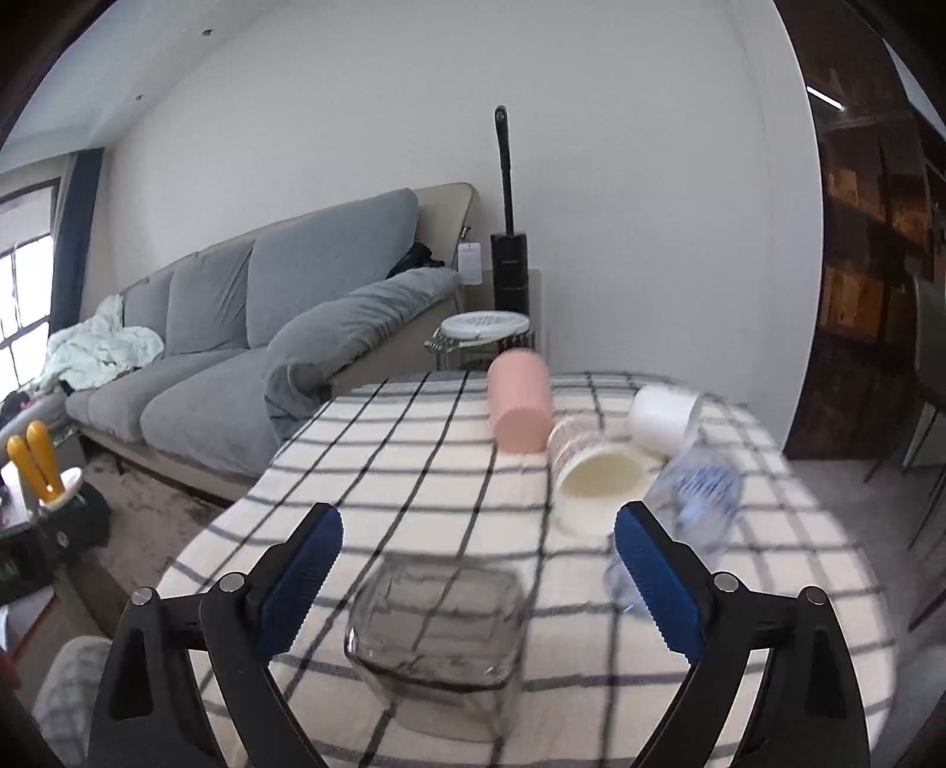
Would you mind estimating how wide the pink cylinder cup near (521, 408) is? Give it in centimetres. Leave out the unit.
6.5

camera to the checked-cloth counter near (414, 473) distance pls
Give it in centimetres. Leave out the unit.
33.7

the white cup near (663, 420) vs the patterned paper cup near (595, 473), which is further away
white cup

